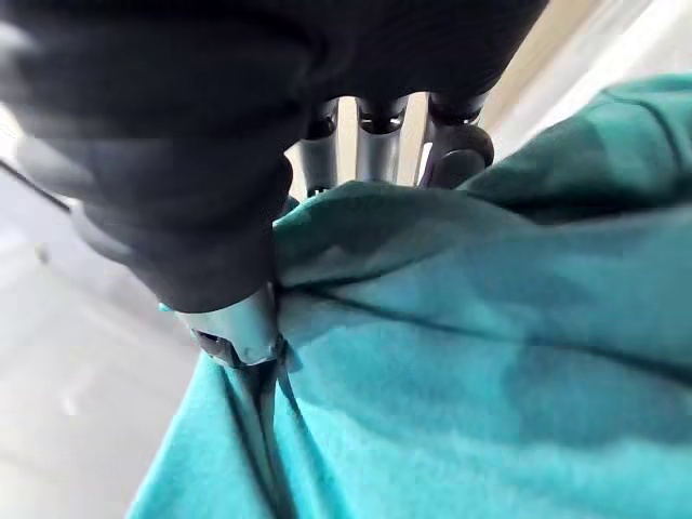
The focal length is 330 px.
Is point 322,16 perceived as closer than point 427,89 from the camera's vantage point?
Yes

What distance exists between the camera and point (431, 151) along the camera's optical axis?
0.12m

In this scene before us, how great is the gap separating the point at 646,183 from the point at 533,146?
0.03 meters

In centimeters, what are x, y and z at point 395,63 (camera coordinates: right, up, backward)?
(1.1, 4.0, -6.2)

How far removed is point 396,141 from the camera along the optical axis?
124mm

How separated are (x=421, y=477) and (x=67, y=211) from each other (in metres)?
0.50

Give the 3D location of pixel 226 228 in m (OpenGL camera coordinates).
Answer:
(-0.022, 0.009, -0.064)

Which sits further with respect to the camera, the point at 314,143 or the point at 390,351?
the point at 314,143

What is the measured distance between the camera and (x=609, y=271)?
7.6 cm

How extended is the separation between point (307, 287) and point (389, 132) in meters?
0.07

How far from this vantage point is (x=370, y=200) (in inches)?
3.52

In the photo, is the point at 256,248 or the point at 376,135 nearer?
the point at 256,248

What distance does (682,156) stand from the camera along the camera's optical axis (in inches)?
3.10

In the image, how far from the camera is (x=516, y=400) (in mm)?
77

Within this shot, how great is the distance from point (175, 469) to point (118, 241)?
6.2 cm

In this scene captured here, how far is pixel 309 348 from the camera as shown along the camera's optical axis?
86 mm

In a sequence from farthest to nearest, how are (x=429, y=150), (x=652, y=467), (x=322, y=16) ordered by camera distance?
(x=429, y=150)
(x=652, y=467)
(x=322, y=16)

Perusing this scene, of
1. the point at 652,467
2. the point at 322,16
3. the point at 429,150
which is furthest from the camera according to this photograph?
the point at 429,150

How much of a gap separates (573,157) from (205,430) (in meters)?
0.12

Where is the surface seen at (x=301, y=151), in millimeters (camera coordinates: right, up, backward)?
(-14, 48, -129)

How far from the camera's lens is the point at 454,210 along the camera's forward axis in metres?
0.09

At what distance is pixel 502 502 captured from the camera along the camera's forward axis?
0.07 meters

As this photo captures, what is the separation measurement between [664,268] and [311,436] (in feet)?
0.30
